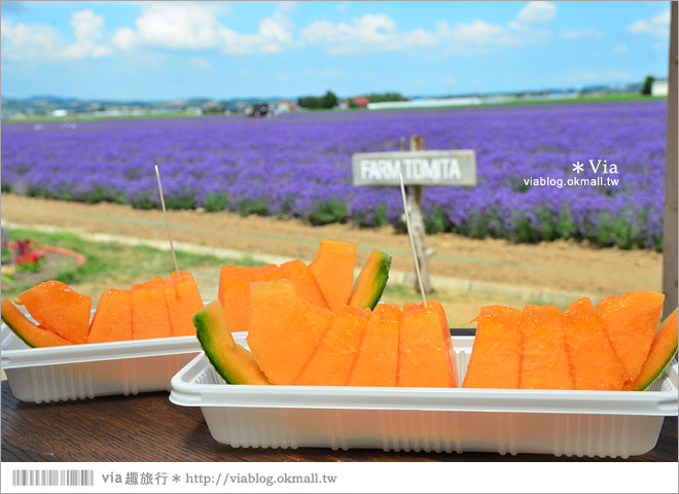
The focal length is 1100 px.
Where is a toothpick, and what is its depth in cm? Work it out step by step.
Pixel: (412, 241)
Edge pixels: (398, 172), (425, 306)
Span in the image = sqrt((425 - 398)**2 + (306 - 172)**2) = 137 px
Physical span ~ 5.4 cm
Depth = focal length * physical span / span in the image = 1100 * 5.4 / 137 = 43.4 cm
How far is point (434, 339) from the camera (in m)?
0.417
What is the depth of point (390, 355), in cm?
41.9
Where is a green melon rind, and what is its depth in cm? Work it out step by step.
Pixel: (224, 348)
Edge pixels: (200, 311), (249, 383)
Span in the image = sqrt((249 - 200)**2 + (383 - 311)**2) = 87 px
Physical span ~ 3.4 cm
Depth = focal length * physical span / span in the image = 1100 * 3.4 / 87 = 43.0 cm
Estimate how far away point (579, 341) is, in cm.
41.4
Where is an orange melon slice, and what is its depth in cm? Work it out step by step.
Pixel: (284, 329)
Edge pixels: (279, 280), (289, 383)
Span in the image = sqrt((289 - 279)**2 + (383 - 280)**2) = 103 px
Physical span ~ 4.0 cm
Depth = focal length * physical span / span in the image = 1100 * 4.0 / 103 = 42.7 cm
